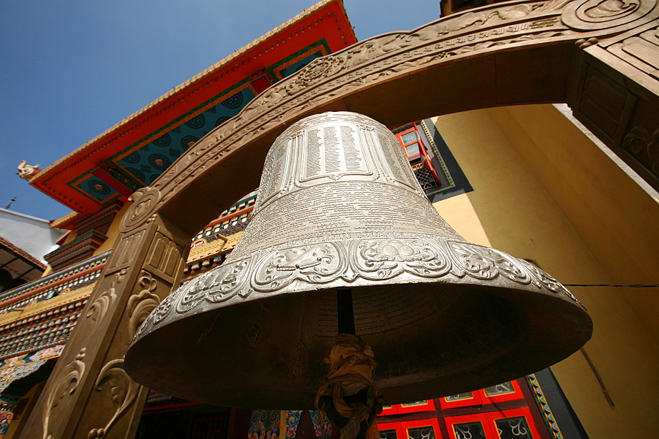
Operator: Estimate the distance between the camera and the red window frame @ (x=484, y=397). Round it. Say it as you would aloud.
Robot: Two hundred thirty-two centimetres.
Operator: Compute the norm of the vector from the red window frame @ (x=484, y=397) to the spot at pixel (x=528, y=78). Round it. Say it as you would aloud.
Robot: One hundred seventy-eight centimetres.
Operator: Which is farther from the spot the photo was taken from, the spot at pixel (x=528, y=78) or the spot at pixel (x=460, y=218)?
Robot: The spot at pixel (x=460, y=218).
Operator: I need to know if the spot at pixel (x=263, y=351) is closer than 230 centimetres to the camera. True or false?
Robot: True.
